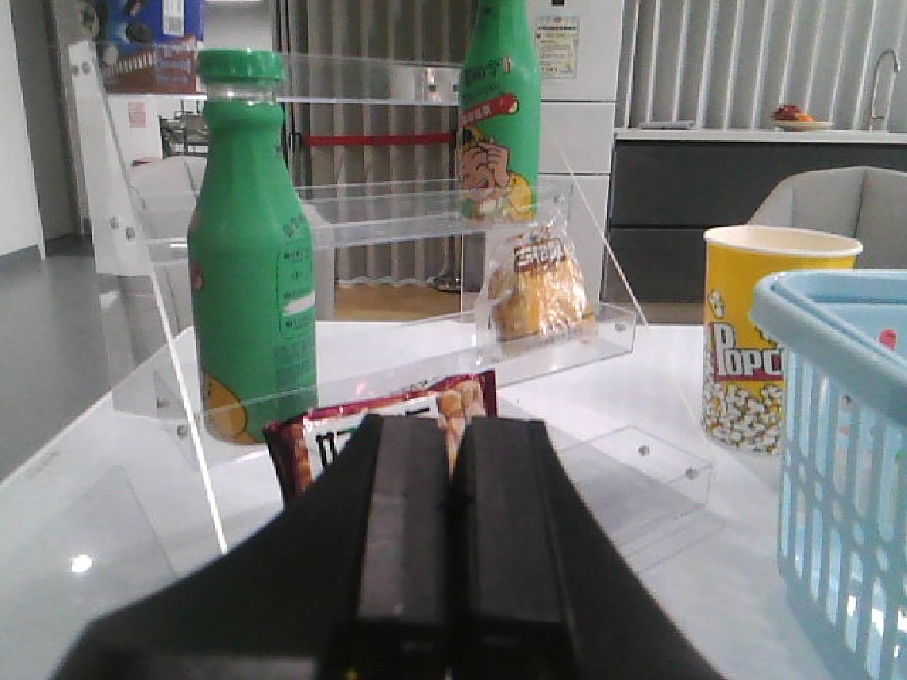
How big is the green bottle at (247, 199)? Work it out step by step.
Physical size ≈ 20.2 cm
Edge pixels: (242, 51), (257, 440)
Size in pixels = √((257 - 242)² + (440 - 51)²) = 389 px
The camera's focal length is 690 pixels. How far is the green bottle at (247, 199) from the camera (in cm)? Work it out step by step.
Depth = focal length · physical size / size in pixels = 690 · 20.2 / 389 = 35.8 cm
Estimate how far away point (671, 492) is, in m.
0.54
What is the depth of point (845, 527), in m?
0.34
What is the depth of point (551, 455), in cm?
10.5
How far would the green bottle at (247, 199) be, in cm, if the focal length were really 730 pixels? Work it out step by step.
Depth = focal length · physical size / size in pixels = 730 · 20.2 / 389 = 37.9 cm
